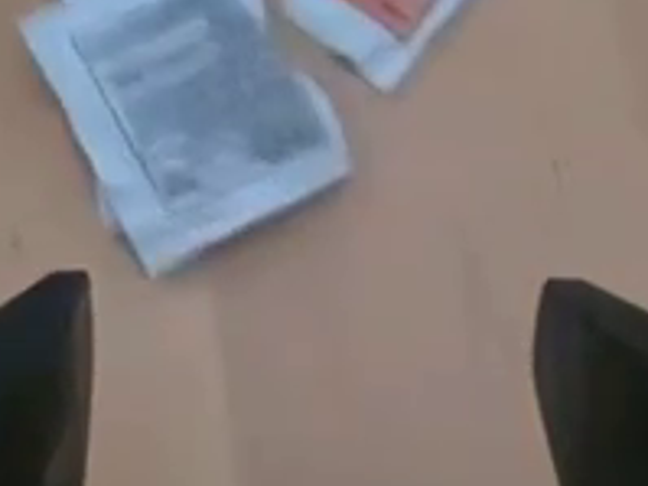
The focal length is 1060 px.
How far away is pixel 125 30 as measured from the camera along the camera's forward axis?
0.661 feet

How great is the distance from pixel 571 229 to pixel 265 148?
0.207 ft

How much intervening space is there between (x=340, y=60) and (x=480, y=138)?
1.27 inches

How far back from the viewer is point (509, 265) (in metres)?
0.211

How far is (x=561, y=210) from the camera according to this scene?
21.7 centimetres

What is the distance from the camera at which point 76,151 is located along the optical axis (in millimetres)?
201

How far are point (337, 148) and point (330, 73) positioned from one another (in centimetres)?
1.8

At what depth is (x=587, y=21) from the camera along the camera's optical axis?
23.0cm

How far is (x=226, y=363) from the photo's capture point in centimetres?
19.6

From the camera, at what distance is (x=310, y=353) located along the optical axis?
199mm

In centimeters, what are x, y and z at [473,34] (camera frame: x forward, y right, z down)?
(22.3, 3.1, -4.4)

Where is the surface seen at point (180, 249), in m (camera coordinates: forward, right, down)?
(0.195, -0.027, 0.001)

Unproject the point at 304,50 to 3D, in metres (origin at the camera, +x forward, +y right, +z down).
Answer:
(0.213, -0.004, -0.039)

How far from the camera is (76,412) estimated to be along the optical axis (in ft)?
0.312

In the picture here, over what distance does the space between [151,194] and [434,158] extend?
57mm

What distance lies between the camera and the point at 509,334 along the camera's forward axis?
0.207 m
